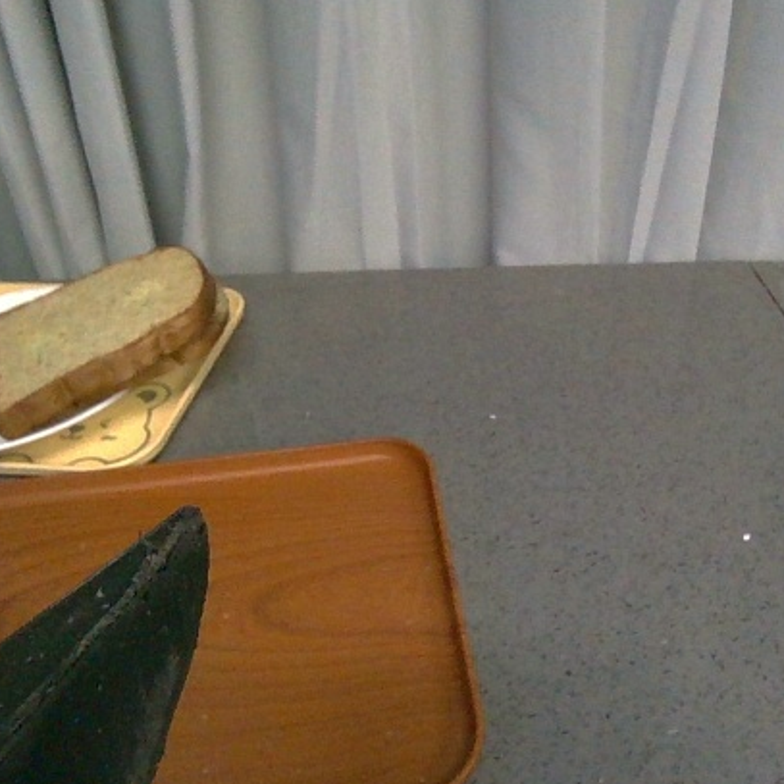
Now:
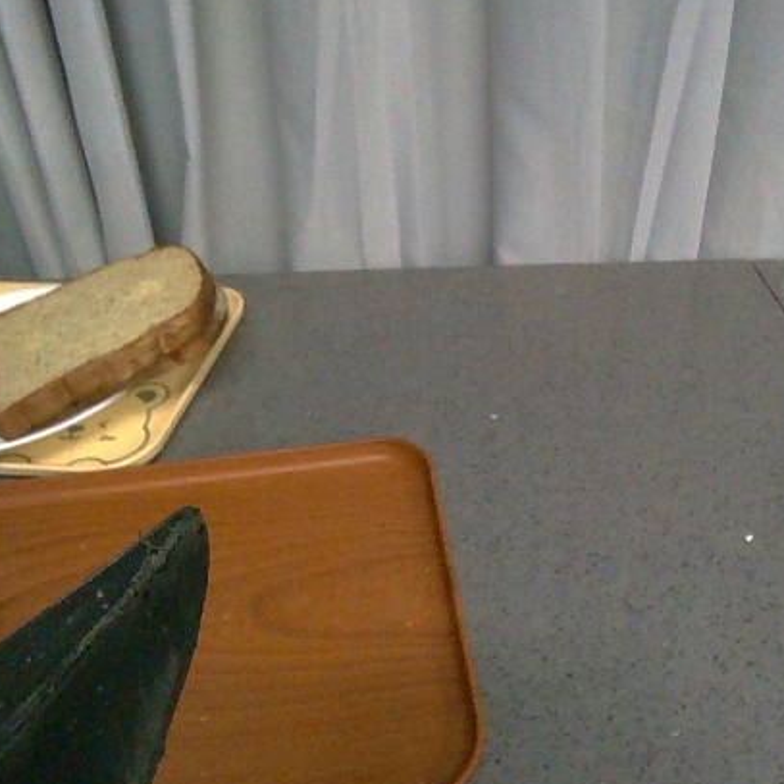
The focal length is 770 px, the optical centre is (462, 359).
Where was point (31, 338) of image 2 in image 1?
[33, 338]
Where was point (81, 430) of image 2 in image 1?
[82, 430]
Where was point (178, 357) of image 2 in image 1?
[179, 357]
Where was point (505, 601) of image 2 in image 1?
[504, 600]
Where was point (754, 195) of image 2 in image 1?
[752, 197]
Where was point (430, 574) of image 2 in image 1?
[430, 573]
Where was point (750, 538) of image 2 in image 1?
[747, 537]
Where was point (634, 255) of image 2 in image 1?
[633, 256]
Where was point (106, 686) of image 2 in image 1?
on the gripper
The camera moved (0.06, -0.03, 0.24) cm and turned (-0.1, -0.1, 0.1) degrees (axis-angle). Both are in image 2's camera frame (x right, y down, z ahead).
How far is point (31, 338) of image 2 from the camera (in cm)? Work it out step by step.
In image 1: (33, 338)
Lens distortion: small
Corrected for the turn = (33, 338) rotated by (0.1, 0.1, -0.1) degrees = (35, 337)
Shift in x = 35 - 31 = 4 px, too small to triangulate
Depth: about 49.3 cm
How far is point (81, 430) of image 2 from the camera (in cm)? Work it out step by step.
In image 1: (82, 430)
Lens distortion: small
Corrected for the turn = (82, 430) rotated by (0.1, 0.1, -0.1) degrees = (84, 429)
Shift in x = 84 - 81 = 3 px, too small to triangulate
Depth: about 50.5 cm
